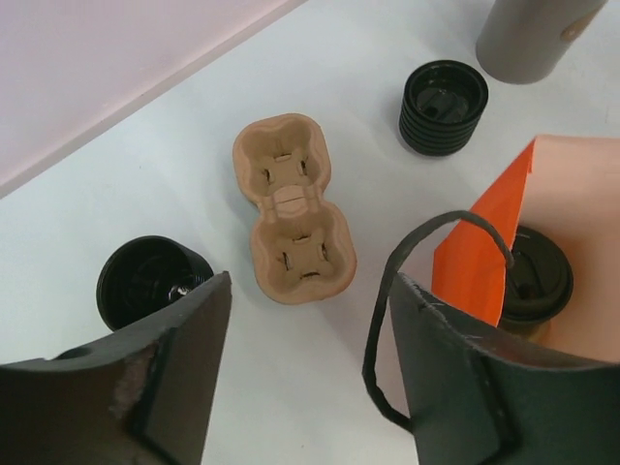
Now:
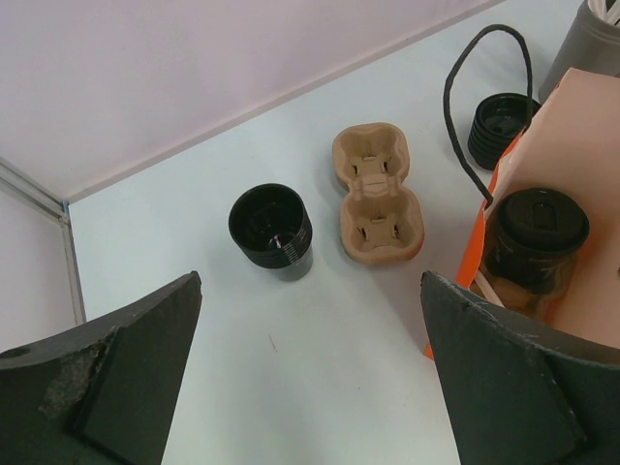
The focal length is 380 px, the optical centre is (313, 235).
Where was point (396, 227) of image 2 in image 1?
[324, 246]
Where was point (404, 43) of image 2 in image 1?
out of view
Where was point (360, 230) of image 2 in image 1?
[281, 257]
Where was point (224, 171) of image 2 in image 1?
[106, 191]
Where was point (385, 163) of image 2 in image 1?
[302, 162]
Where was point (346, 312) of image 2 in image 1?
[277, 357]
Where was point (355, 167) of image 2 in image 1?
[266, 172]
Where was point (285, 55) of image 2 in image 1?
[156, 26]
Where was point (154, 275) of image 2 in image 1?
[37, 341]
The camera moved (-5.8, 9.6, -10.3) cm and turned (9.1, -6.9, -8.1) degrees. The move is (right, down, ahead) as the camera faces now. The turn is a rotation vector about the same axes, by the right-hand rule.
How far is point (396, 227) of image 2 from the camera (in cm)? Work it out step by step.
Match in image 1: (324, 246)
Lens distortion: small
Without the rotation = (324, 246) rotated by (-9.1, 6.9, 8.1) degrees = (365, 312)
Shift in y = 312 − 227 = 85 px
Pixels from centre = 312 − 235 = 77 px
Depth = (focal length × move down − pixels from centre × move ahead) / shift = (380 × 9.6 − 77 × (-10.3)) / 85 = (3648 − (-793.1)) / 85 = 4441.1 / 85 = 52.2 cm
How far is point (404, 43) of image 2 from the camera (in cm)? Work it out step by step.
Match in image 1: out of view, so can't triangulate
Depth by eye ≈ 71.4 cm
